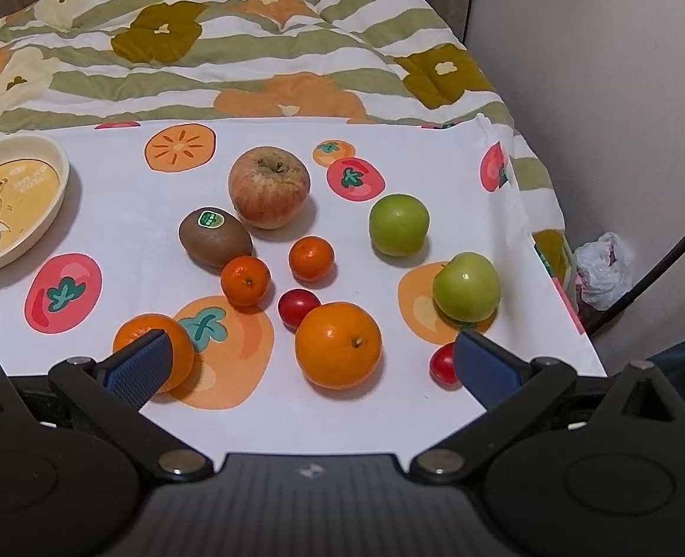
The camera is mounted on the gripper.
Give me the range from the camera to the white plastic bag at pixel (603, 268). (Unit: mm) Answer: around 750 mm
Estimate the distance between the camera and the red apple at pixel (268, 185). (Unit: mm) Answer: around 346 mm
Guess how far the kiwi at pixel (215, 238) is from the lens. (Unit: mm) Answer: around 341 mm
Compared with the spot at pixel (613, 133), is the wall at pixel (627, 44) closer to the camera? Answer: yes
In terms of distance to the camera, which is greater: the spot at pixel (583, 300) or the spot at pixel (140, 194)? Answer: the spot at pixel (583, 300)
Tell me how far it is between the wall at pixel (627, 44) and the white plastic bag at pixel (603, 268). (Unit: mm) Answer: around 446 mm
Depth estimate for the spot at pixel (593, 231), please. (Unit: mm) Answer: around 860 mm
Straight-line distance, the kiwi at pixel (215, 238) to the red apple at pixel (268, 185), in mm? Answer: around 61 mm
